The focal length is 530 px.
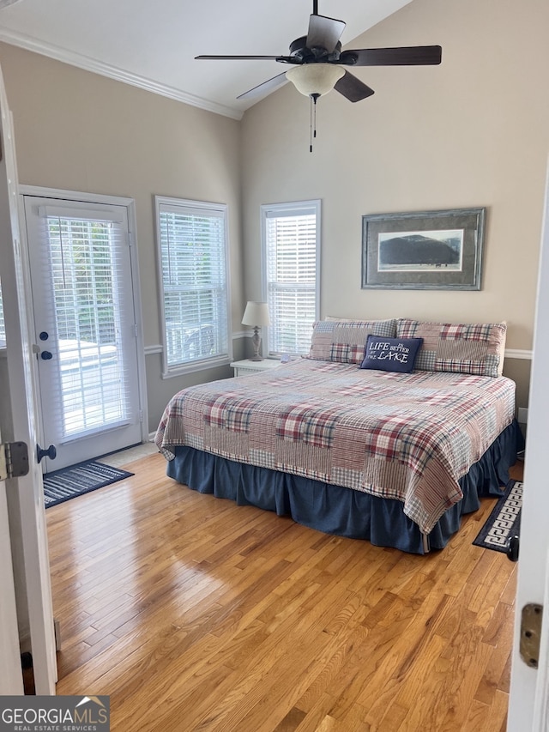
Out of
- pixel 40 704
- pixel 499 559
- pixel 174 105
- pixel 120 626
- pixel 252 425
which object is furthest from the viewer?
pixel 174 105

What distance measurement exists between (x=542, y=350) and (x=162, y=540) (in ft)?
9.18

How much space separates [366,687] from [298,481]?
137 cm

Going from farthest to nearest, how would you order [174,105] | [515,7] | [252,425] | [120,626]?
[174,105], [515,7], [252,425], [120,626]

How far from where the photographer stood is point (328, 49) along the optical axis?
270 cm

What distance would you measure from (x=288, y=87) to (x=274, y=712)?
16.8 ft

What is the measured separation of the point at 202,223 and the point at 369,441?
10.5 feet

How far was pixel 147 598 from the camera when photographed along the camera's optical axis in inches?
98.9

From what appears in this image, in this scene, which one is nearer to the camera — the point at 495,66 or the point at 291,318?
the point at 495,66

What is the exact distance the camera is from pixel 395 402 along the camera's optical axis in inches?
132

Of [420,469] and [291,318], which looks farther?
[291,318]

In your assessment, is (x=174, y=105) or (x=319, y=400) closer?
(x=319, y=400)

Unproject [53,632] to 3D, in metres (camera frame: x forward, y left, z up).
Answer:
(2.02, 0.84, -1.01)

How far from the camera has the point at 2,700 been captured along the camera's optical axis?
4.19 ft

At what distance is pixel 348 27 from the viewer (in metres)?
4.58

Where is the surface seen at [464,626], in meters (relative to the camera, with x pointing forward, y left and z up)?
(2.28, -0.81, -1.11)

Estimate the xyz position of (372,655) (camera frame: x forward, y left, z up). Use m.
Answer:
(2.11, -0.39, -1.15)

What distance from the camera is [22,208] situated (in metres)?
3.66

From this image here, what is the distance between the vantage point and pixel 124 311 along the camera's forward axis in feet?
14.7

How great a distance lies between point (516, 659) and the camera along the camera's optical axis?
70cm

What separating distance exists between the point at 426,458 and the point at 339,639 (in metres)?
0.98

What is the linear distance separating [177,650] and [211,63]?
4.39m

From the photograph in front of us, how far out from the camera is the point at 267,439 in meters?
3.25
